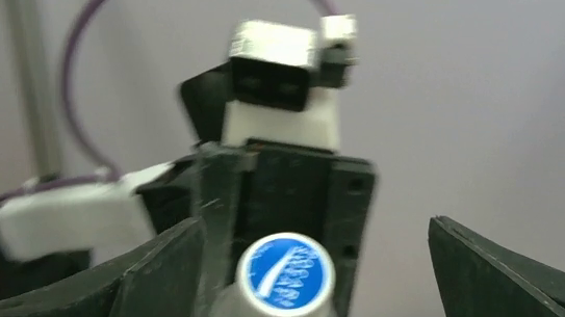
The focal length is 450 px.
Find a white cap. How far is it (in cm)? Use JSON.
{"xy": [284, 268], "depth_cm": 14.2}
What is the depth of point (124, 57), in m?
0.662
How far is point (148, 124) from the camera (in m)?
0.694
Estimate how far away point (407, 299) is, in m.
0.790
